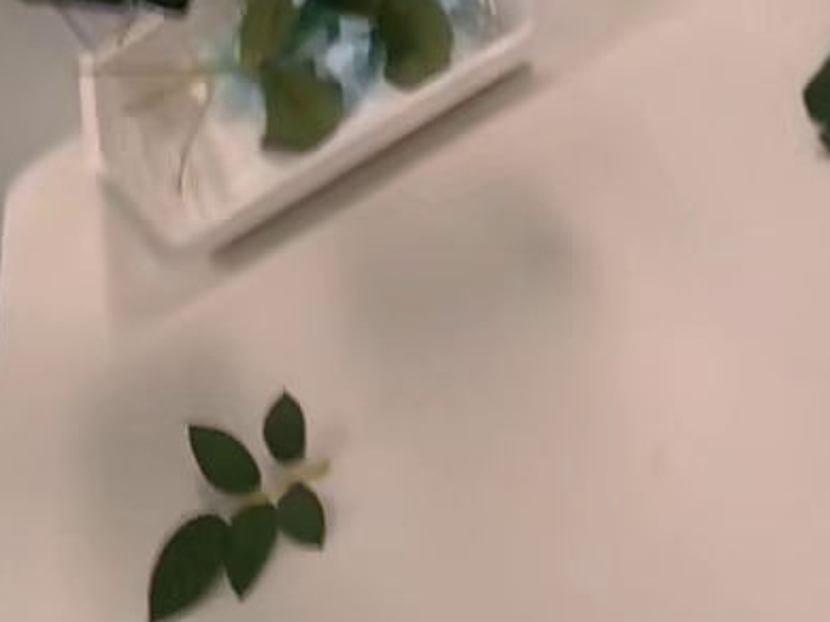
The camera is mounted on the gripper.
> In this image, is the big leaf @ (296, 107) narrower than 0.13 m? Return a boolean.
True
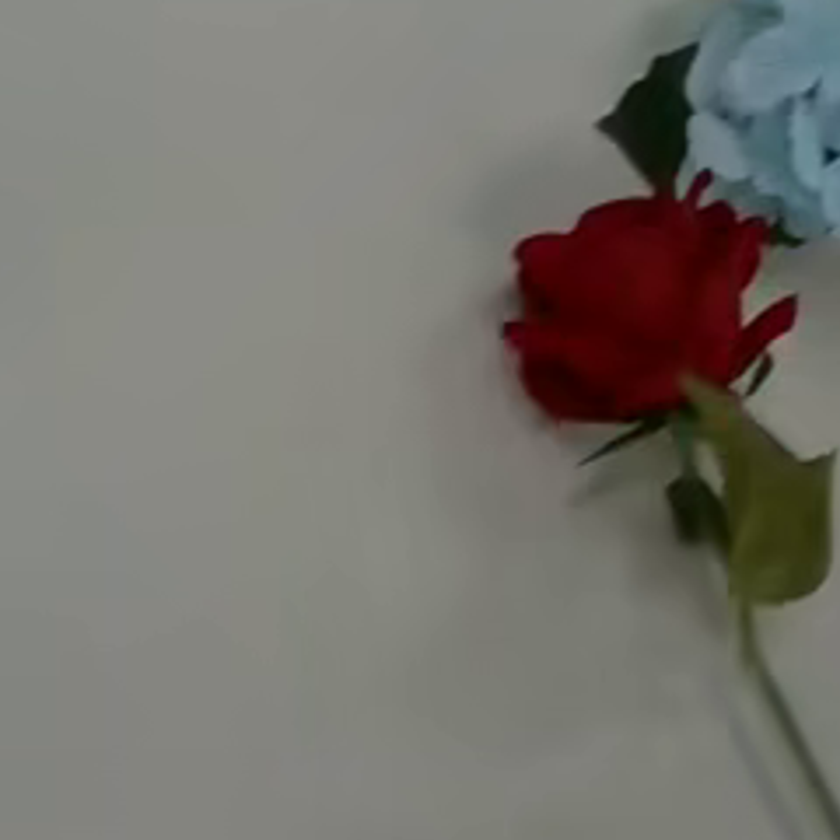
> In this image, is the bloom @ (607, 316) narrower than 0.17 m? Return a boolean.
True
